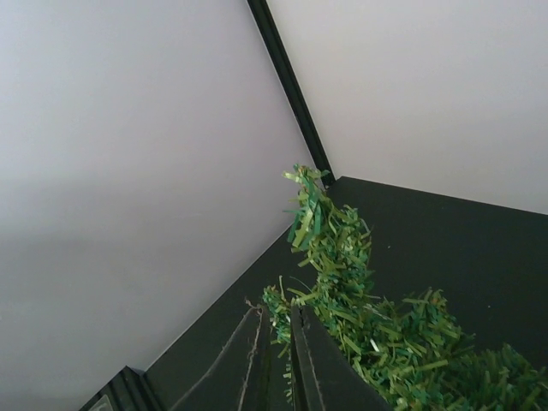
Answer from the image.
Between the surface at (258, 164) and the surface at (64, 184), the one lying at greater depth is the surface at (258, 164).
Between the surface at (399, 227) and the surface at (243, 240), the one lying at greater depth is the surface at (243, 240).
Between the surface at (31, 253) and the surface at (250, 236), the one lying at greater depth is the surface at (250, 236).
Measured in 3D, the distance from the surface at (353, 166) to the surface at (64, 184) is 68.9 cm.
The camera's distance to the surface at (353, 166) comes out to 92.9 cm.
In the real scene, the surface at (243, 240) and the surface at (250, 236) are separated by 2.2 cm, point to point.
